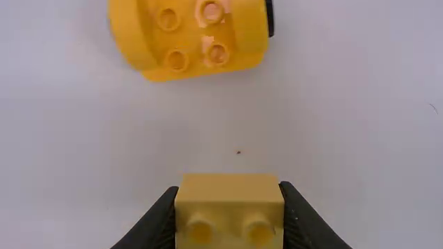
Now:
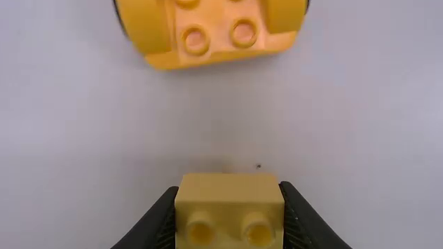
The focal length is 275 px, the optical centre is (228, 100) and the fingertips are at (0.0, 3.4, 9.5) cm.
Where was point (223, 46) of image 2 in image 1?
[202, 64]
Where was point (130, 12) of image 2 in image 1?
[122, 40]
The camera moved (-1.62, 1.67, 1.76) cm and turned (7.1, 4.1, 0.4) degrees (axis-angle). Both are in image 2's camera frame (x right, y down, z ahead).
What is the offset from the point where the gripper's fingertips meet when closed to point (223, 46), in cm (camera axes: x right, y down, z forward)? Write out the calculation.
In image 1: (202, 64)
Lens distortion: small
Without the rotation = (202, 64) rotated by (-7.1, -4.1, -0.4) degrees = (182, 98)
Disparity in y = 98 − 46 = 52 px
Pixels from centre = 98 − 100 = -2 px
Depth = (focal length × move down − pixels from centre × move ahead) ÷ disparity = (275 × 1.67 − (-2) × 1.76) ÷ 52 = (459.25 − (-3.52)) ÷ 52 = 462.77 ÷ 52 = 8.9 cm
Right of the camera = (x − centre x) × depth ÷ focal length = (223 − 228) × 8.9 ÷ 275 = -0.2 cm
Down from the camera = (y − centre y) × depth ÷ focal length = (46 − 100) × 8.9 ÷ 275 = -1.7 cm
From the fingertips = (right, down, depth) − fingertips = (-0.2, -1.7, 8.9) − (0.0, 3.4, 9.5) = (-0.2, -5.1, -0.6) cm
Between the fingers? no
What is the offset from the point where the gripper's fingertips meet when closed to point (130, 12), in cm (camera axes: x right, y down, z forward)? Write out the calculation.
In image 1: (122, 40)
Lens distortion: small
Without the rotation = (122, 40) rotated by (-7.1, -4.1, -0.4) degrees = (101, 74)
Disparity in y = 74 − 12 = 62 px
Pixels from centre = 74 − 100 = -26 px
Depth = (focal length × move down − pixels from centre × move ahead) ÷ disparity = (275 × 1.67 − (-26) × 1.76) ÷ 62 = (459.25 − (-45.76)) ÷ 62 = 505.01 ÷ 62 = 8.1 cm
Right of the camera = (x − centre x) × depth ÷ focal length = (130 − 228) × 8.1 ÷ 275 = -2.9 cm
Down from the camera = (y − centre y) × depth ÷ focal length = (12 − 100) × 8.1 ÷ 275 = -2.6 cm
From the fingertips = (right, down, depth) − fingertips = (-2.9, -2.6, 8.1) − (0.0, 3.4, 9.5) = (-2.9, -6.0, -1.4) cm
Between the fingers? no
